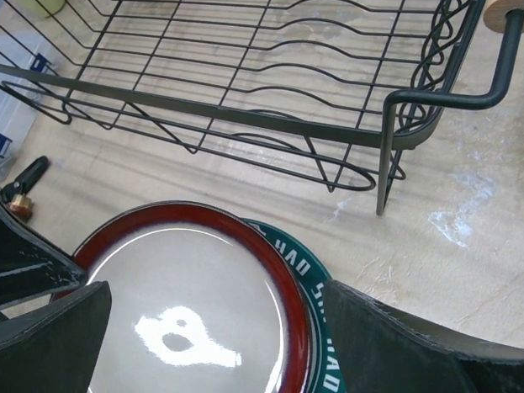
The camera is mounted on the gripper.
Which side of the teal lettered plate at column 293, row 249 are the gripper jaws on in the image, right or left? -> left
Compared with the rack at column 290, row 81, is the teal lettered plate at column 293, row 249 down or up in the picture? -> down
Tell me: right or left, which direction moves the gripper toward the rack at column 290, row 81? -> right
